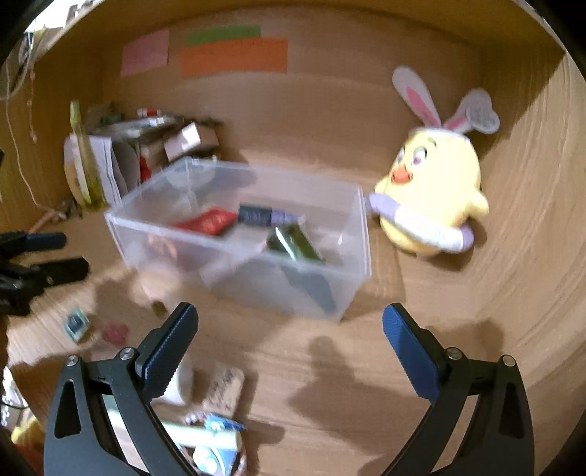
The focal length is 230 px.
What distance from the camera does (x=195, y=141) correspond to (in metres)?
0.315

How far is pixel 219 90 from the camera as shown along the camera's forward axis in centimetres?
32.0

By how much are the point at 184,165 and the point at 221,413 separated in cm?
31.1

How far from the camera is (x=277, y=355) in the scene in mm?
175

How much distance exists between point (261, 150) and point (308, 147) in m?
0.084

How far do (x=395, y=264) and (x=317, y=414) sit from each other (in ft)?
0.692

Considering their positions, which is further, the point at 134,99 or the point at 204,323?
the point at 134,99

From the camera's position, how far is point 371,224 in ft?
1.131

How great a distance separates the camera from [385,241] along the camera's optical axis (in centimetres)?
31.4

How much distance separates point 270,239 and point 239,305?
73 mm

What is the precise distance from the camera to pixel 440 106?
0.254m

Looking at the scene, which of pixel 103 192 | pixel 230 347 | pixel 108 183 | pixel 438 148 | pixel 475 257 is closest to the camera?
pixel 230 347

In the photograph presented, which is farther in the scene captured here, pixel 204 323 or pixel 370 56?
pixel 370 56

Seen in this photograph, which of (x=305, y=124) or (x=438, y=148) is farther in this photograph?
(x=305, y=124)

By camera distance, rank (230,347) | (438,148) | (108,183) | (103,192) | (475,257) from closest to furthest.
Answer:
(230,347) < (438,148) < (475,257) < (108,183) < (103,192)

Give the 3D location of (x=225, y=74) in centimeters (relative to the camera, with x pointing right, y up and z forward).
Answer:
(-11.0, 29.1, 30.1)

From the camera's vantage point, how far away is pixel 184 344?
0.285 feet

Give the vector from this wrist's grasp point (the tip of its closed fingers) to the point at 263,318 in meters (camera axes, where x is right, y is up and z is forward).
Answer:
(-0.025, -0.034, 0.074)

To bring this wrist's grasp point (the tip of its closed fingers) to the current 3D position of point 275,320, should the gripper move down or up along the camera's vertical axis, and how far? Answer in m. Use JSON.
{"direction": "down", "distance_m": 0.036}

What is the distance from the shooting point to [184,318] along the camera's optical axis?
0.300 feet

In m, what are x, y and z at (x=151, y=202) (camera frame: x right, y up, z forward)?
(-0.174, 0.052, 0.246)

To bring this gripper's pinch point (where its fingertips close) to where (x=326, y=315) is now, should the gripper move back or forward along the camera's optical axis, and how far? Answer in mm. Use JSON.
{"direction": "forward", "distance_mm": 69}

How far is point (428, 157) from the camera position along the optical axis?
0.215 metres

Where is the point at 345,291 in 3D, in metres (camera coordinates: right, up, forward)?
(0.044, -0.037, 0.169)

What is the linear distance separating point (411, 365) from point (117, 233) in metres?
0.269

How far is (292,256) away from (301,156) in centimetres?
23.1

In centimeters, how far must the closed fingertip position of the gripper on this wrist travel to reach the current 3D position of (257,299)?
8.3
